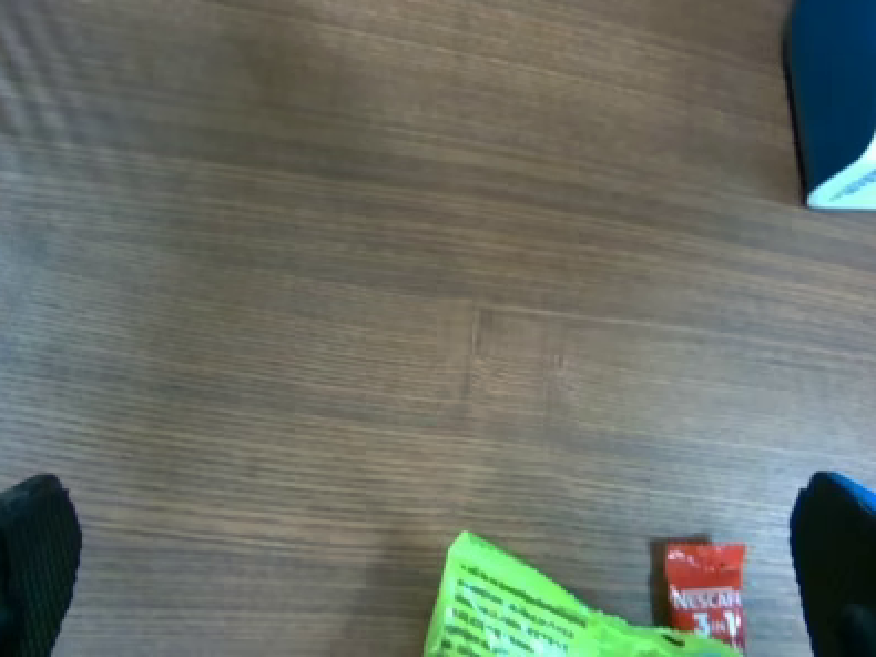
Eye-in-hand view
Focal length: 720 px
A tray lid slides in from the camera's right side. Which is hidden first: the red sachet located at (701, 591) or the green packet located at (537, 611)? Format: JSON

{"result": "the red sachet"}

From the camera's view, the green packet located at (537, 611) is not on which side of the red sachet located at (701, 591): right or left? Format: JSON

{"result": "right"}

